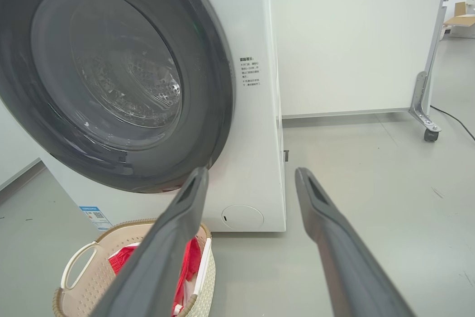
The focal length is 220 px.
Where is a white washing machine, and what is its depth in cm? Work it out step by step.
Position in the image: (131, 71)
Opposite edges: (10, 111), (279, 111)
Size in the image = 279 - 10 = 269 px
Physical size ~ 54.4 cm
Depth = focal length * physical size / size in the image = 220 * 54.4 / 269 = 44.5 cm
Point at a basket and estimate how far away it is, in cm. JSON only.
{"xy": [77, 298], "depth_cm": 45.0}
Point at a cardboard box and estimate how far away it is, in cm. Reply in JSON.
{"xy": [471, 25], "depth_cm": 208.2}
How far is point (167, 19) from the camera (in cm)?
31.9
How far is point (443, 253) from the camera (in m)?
0.51
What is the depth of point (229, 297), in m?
0.52
